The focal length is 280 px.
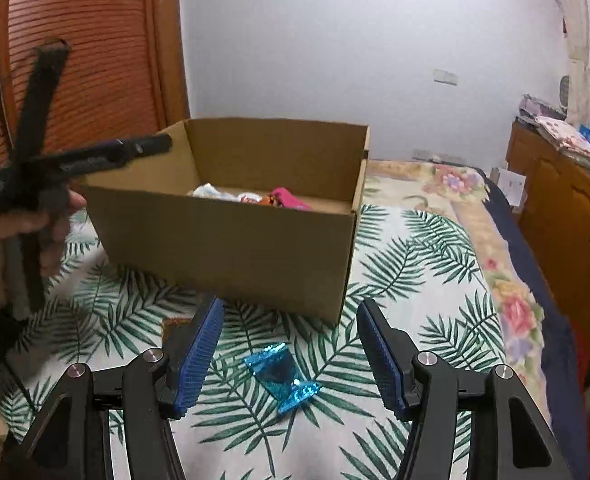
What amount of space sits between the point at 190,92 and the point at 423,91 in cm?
185.0

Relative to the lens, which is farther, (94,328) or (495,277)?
(495,277)

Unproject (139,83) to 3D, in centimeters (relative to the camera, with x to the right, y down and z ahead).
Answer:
(-65.0, -64.9, 89.3)

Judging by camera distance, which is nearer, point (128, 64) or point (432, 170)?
point (128, 64)

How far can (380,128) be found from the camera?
183.9cm

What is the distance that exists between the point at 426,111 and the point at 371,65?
507mm

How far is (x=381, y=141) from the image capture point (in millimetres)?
1897

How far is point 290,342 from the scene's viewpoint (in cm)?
23.6

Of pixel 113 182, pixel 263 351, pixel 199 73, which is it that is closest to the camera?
pixel 263 351

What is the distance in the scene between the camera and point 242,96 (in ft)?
6.359

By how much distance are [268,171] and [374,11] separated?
1.744 m

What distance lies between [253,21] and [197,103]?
853 mm

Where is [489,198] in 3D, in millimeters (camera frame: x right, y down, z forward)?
(841, -171, 977)

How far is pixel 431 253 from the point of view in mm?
328

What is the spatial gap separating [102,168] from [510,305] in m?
0.820

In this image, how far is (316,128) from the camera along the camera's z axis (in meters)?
0.372

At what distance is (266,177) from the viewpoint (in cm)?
44.0

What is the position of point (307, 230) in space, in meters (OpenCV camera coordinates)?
(0.009, -0.006, 0.191)

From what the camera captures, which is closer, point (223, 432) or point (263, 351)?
point (223, 432)

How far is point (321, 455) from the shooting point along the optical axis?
156mm

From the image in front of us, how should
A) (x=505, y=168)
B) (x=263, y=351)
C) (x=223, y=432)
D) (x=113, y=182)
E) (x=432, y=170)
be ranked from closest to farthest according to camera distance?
(x=223, y=432)
(x=263, y=351)
(x=113, y=182)
(x=432, y=170)
(x=505, y=168)

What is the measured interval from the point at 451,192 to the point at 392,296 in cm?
96.1

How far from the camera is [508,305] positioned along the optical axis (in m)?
0.542
